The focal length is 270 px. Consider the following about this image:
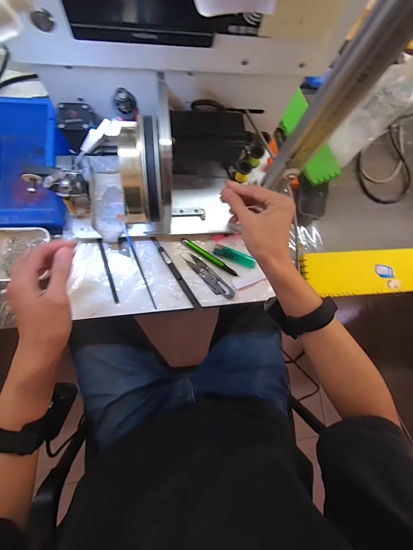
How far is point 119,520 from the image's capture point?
0.955 feet

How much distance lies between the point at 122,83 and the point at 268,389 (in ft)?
1.900

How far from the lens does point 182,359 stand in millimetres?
1047

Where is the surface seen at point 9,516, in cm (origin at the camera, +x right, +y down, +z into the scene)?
(-22.1, 27.1, 30.1)

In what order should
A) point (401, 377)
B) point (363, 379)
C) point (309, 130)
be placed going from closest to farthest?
point (309, 130) < point (363, 379) < point (401, 377)

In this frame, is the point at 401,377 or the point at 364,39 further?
the point at 401,377

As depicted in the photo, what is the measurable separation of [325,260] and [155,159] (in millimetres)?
350

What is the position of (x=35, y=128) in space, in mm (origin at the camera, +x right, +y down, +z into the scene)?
(-298, -257, 469)

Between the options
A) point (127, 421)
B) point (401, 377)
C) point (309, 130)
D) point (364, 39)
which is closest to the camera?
point (364, 39)

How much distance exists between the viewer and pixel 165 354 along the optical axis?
104.0 centimetres

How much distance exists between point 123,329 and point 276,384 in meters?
0.332

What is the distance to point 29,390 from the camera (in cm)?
29.5

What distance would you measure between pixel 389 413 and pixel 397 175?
18.34 inches

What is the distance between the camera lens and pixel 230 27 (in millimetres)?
266

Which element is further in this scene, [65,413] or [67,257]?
[65,413]

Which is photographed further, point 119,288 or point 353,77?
point 119,288

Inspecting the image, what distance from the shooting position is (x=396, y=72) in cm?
36.3

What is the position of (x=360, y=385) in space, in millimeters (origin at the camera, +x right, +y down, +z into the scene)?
(196, 141, 342)

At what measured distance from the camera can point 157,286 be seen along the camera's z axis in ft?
1.493

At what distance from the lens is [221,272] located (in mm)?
476

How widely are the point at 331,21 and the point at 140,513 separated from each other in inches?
21.79

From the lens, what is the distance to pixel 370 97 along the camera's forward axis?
0.397m

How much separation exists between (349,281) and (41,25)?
0.535 m
